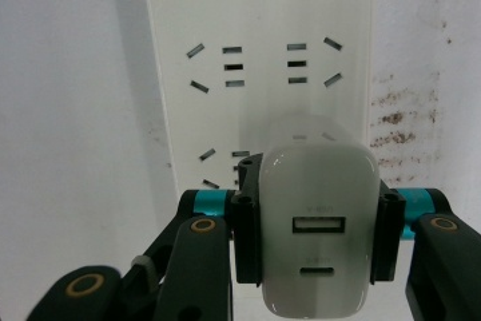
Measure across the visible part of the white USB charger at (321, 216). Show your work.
Real size ≈ 2.9 cm
Edge pixels: (262, 216), (374, 216)
Apparent size = 374 − 262 = 112 px
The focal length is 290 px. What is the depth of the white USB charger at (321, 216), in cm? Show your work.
Depth = focal length × real size / apparent size = 290 × 2.9 / 112 = 7.5 cm
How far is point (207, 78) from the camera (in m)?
0.11
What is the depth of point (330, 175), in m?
0.07
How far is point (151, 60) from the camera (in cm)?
13.9
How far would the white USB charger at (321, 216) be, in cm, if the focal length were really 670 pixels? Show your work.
Depth = focal length × real size / apparent size = 670 × 2.9 / 112 = 17.3 cm
